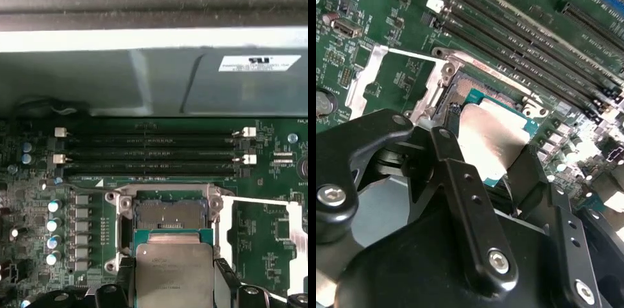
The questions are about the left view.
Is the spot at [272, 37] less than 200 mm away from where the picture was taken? Yes.
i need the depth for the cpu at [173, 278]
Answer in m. 0.148 m, roughly.
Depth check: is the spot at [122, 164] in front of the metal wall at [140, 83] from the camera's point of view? No.
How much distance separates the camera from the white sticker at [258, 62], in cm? The white sticker at [258, 62] sits about 11.2 cm away.
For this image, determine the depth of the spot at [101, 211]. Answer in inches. 8.6 in.
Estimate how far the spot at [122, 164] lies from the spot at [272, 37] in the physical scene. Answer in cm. They're about 16.2 cm apart.
